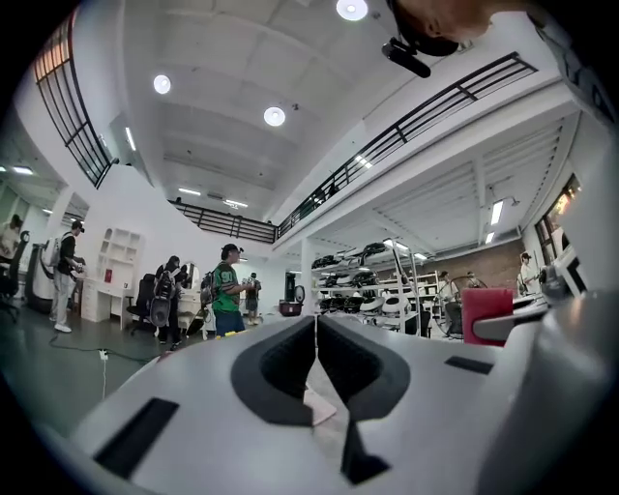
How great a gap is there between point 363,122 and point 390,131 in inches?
46.59

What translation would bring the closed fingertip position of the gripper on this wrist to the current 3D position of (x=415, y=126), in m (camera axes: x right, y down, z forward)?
(1.613, -1.960, 1.514)

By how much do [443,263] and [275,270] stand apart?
672.9 cm

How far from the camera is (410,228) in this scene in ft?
11.175

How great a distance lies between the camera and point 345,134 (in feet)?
9.966

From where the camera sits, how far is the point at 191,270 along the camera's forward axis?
8.488ft

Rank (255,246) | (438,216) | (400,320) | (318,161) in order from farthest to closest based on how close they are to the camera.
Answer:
(255,246)
(318,161)
(438,216)
(400,320)

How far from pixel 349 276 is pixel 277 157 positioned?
458.6 centimetres

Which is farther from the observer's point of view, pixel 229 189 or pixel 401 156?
pixel 229 189

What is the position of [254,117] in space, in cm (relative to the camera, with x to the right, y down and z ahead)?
(-164.3, -365.3, 316.2)

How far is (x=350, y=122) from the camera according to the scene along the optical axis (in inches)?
114.21

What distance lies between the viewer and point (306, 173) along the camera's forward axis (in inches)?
170.48

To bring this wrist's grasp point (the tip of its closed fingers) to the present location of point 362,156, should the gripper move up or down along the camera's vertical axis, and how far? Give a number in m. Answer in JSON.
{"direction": "up", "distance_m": 1.854}

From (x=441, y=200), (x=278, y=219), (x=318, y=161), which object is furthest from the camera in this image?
(x=278, y=219)

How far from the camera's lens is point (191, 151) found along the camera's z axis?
3692 millimetres

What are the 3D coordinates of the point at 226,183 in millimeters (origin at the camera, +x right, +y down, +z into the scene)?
(-3528, -2589, 5196)

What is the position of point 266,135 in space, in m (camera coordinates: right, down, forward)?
(-1.437, -3.422, 3.763)

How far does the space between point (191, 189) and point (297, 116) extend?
532.3 centimetres

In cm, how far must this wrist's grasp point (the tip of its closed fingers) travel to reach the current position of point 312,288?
302.9

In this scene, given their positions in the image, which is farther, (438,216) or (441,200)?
(438,216)

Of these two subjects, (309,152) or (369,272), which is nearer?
(369,272)

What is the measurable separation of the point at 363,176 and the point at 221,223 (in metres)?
4.568

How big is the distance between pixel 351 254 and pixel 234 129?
487.4 centimetres

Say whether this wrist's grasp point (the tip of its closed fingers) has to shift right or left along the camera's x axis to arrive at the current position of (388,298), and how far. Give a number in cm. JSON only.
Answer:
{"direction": "right", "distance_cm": 102.8}

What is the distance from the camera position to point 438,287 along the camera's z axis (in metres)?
4.591

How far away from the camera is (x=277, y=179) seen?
5.549 m

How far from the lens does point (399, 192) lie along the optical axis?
5.917ft
